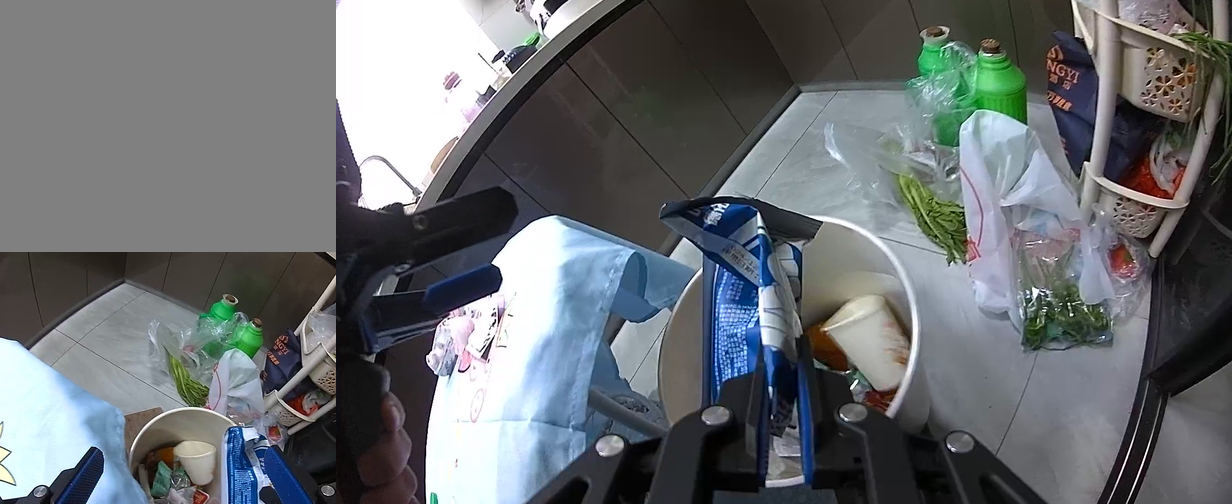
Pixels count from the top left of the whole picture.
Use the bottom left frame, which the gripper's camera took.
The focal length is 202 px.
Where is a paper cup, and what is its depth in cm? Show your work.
Position in the image: (197, 463)
Edge pixels: (184, 469), (215, 448)
Size in the image = √((215 - 184)² + (469 - 448)²) = 37 px
Actual size ≈ 7.5 cm
Distance from the camera = focal length · actual size / size in the image = 202 · 7.5 / 37 = 40.9 cm
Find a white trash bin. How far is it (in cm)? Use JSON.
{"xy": [158, 423], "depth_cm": 29.8}
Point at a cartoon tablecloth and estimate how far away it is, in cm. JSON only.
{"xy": [26, 403], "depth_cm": 15.2}
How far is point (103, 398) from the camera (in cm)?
78.7
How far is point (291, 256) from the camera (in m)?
0.691
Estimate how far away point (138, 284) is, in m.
1.215
